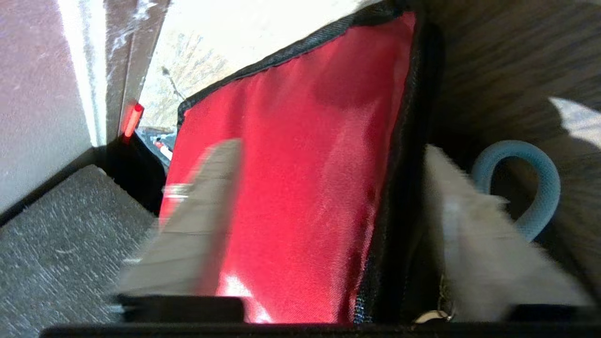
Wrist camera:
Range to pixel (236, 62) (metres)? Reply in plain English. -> Roughly 0.256 meters from the viewpoint.
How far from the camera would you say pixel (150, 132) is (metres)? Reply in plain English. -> It's roughly 0.565 meters from the lens.
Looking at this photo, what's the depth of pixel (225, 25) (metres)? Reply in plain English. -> 0.230 meters from the camera.
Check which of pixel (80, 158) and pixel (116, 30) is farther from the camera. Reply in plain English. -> Pixel (80, 158) sits farther back.
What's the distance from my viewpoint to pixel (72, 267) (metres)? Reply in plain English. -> Close to 0.510 meters.
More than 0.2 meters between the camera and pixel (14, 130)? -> yes
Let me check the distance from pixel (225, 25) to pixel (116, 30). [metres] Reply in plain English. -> roughly 0.120 meters
